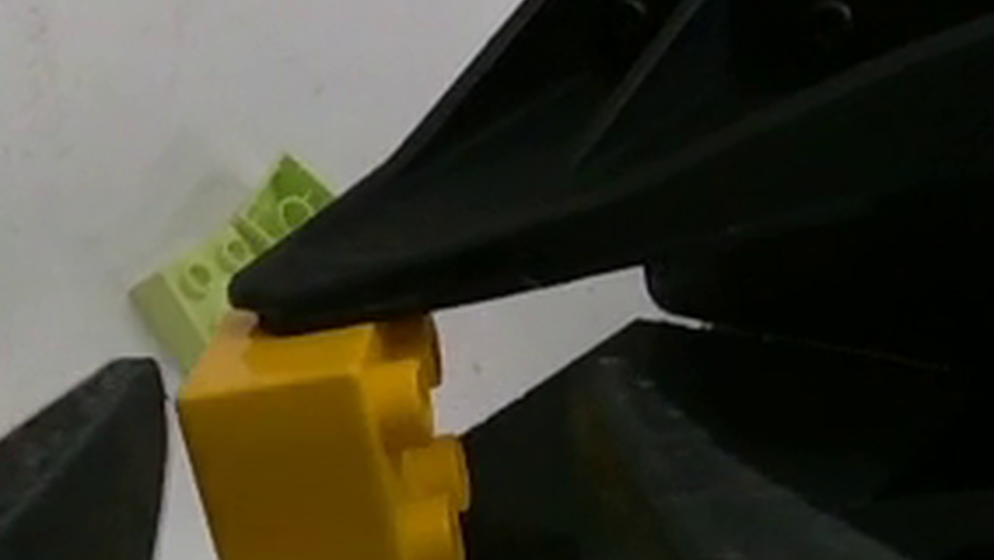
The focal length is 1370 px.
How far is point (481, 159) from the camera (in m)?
0.168
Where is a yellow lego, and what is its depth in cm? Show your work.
Position in the image: (337, 495)
Edge pixels: (205, 508), (460, 446)
Apparent size = √((460 − 205)² + (508 − 446)²) = 262 px
True size ≈ 2.9 cm
Distance = focal length × true size ÷ apparent size = 1370 × 2.9 ÷ 262 = 15.2 cm
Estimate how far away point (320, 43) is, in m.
0.483
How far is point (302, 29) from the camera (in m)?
0.480
